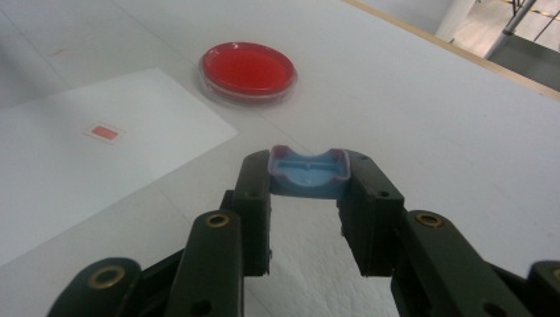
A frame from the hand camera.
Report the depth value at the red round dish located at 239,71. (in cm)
22.7cm
